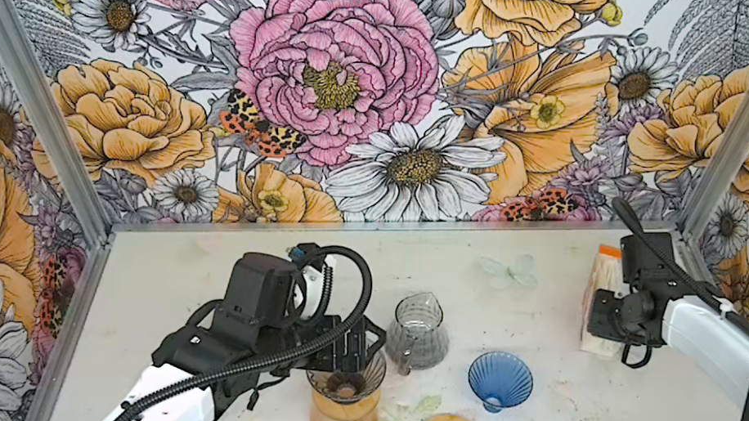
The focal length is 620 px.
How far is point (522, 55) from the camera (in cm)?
100.9
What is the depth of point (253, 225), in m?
1.280
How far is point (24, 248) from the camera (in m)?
1.025
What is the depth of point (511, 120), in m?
1.094
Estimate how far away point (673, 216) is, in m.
1.274
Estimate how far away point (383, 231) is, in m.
1.265
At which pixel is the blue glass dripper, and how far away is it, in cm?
(499, 380), 97.5 cm
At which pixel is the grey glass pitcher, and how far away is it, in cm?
(424, 342), 98.9 cm
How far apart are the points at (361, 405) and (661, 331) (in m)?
0.402
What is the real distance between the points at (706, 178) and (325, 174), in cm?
72.6
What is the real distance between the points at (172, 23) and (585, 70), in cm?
66.7
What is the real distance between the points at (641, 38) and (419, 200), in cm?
47.5
